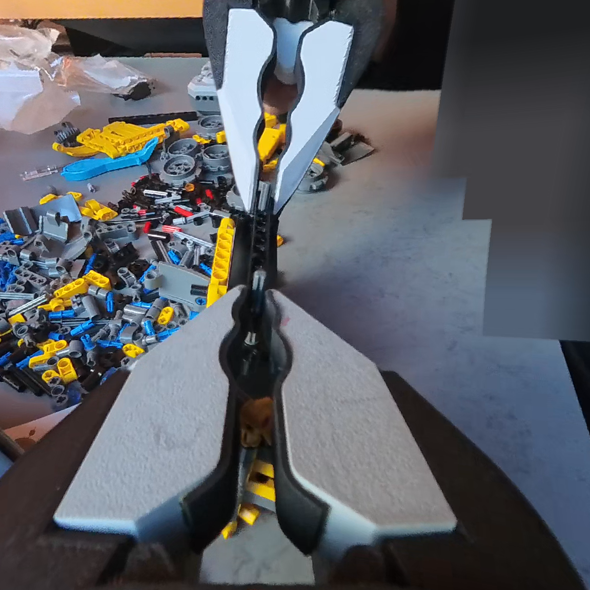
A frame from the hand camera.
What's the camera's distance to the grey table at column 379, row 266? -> around 12.1 in
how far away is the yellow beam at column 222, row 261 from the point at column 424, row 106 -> around 16.3 in
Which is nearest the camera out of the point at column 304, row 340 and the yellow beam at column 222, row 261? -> the point at column 304, row 340
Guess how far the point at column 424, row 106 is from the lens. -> around 20.1 in
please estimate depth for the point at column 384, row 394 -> around 3.5 in
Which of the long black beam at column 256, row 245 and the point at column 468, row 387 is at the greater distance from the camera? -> the point at column 468, row 387
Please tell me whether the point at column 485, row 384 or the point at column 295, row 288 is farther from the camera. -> the point at column 295, row 288
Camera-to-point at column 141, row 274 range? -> around 11.6 in
